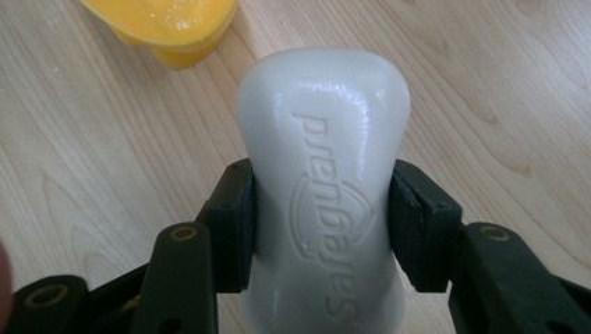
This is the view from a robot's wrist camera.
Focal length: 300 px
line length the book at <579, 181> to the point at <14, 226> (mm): Book not found
